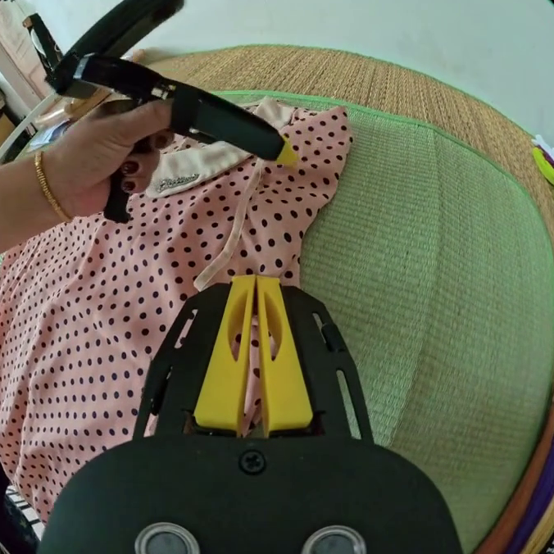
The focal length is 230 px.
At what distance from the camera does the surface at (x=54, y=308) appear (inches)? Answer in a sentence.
The distance between the lens and the surface at (x=54, y=308) is 7.0 in.
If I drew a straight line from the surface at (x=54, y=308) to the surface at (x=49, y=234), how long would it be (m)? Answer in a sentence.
The actual distance between the surface at (x=54, y=308) and the surface at (x=49, y=234) is close to 0.146 m.
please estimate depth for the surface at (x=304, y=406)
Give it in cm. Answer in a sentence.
From the viewpoint of this photo, the surface at (x=304, y=406) is 6.3 cm away.
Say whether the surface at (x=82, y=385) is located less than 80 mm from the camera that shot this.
No
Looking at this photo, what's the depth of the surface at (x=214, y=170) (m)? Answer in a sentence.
The range from the camera to the surface at (x=214, y=170) is 0.228 m.
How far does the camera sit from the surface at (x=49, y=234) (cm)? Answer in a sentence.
The camera sees the surface at (x=49, y=234) at a depth of 23.2 cm.
